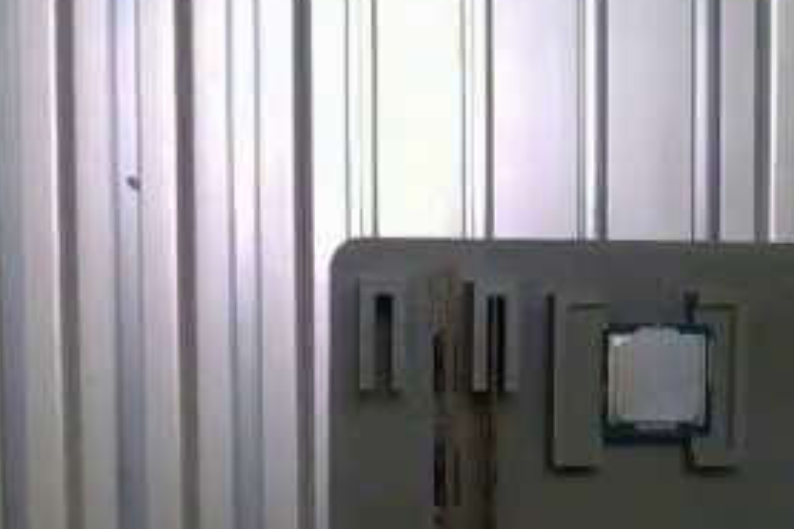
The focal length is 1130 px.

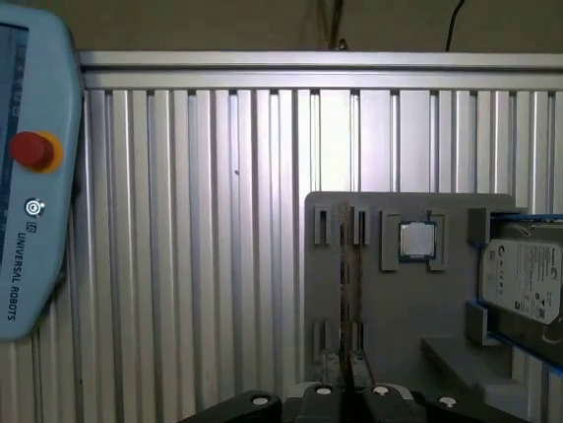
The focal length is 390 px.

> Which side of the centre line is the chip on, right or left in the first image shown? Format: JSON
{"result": "right"}
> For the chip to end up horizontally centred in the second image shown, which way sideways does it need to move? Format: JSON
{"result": "left"}
